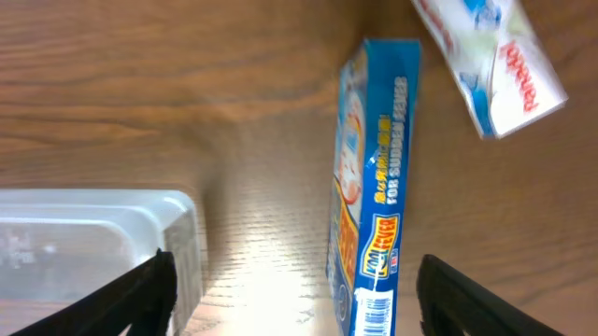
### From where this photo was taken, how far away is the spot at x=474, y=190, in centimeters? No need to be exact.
24 cm

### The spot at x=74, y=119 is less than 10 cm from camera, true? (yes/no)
no

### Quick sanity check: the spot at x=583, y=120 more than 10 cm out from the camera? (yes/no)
yes

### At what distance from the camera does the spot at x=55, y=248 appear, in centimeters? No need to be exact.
29 cm

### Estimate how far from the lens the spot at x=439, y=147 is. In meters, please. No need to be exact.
0.24 m

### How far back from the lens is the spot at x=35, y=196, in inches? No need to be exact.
11 in

